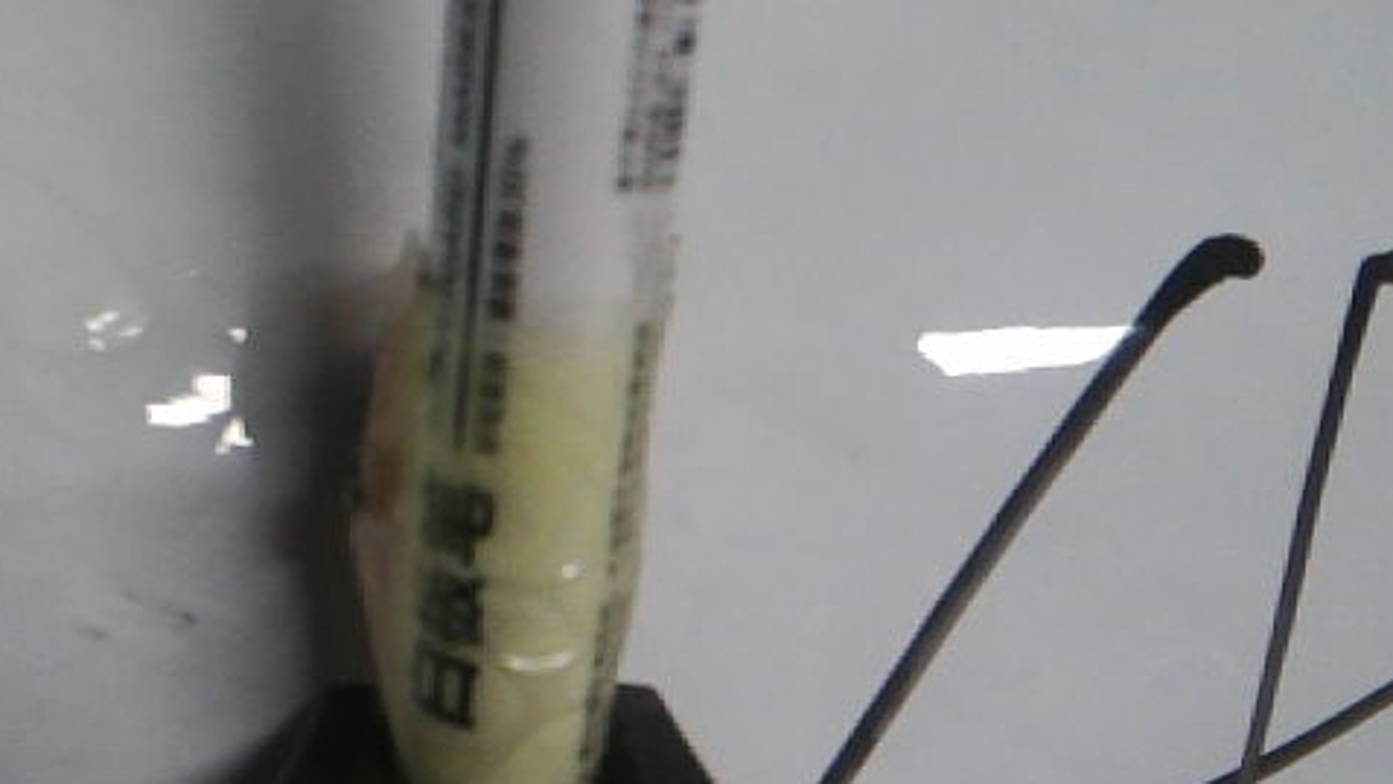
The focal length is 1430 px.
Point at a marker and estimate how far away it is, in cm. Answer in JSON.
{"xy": [514, 371], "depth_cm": 9.0}
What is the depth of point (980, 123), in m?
0.146
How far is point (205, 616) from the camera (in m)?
0.122
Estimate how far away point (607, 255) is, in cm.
8.8
